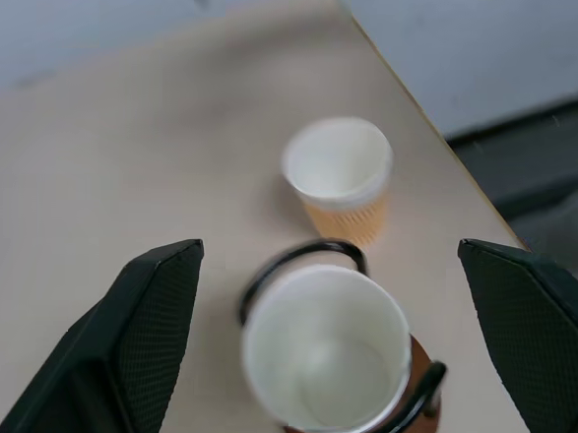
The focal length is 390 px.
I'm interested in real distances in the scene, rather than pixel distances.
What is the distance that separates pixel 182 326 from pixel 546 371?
0.072 metres

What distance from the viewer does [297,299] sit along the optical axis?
210 millimetres

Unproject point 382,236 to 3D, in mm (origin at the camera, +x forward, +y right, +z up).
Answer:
(320, 77, -17)

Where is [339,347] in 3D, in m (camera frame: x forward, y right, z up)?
(0.244, 0.032, -0.083)

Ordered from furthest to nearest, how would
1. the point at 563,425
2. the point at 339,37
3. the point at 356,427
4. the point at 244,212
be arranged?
the point at 339,37
the point at 244,212
the point at 356,427
the point at 563,425

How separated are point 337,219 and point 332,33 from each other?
312mm

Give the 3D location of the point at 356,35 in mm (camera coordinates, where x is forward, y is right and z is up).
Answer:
(480, 84, 223)

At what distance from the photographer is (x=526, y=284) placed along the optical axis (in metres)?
0.074

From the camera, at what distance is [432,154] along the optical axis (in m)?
0.355

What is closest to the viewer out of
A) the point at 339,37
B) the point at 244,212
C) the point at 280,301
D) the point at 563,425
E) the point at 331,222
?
the point at 563,425

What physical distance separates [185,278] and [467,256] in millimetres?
72

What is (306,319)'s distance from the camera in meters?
0.223

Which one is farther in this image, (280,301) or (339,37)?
(339,37)

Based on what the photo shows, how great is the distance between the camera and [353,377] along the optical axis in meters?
0.238

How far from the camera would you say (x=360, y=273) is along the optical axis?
0.198m

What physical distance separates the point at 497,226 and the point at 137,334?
30.3cm

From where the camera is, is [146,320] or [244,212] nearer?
[146,320]

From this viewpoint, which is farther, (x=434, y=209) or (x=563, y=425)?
(x=434, y=209)

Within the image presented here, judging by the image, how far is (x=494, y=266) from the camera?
0.284ft

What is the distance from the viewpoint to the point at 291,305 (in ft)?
0.690

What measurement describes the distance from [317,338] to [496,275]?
0.166 metres

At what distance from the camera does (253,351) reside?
0.625 ft
